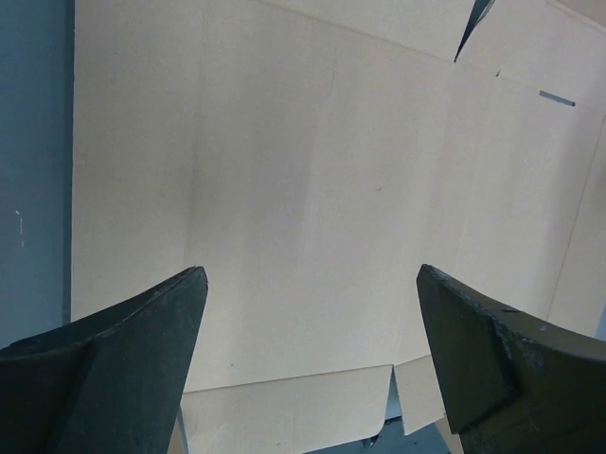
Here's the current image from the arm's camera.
Question: please estimate depth for the sheet at (311, 189)
Answer: The z-distance from the camera to the sheet at (311, 189) is 25.5 cm.

Question: I need to line up with the sheet at (311, 189). How far sideways?
Answer: The side-to-side move that centers the gripper on the sheet at (311, 189) is 0.1 cm right.

